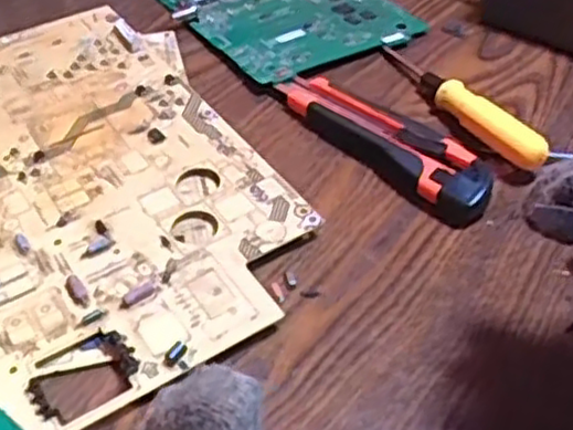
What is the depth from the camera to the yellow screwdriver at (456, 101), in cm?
46.6
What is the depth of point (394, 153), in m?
0.437
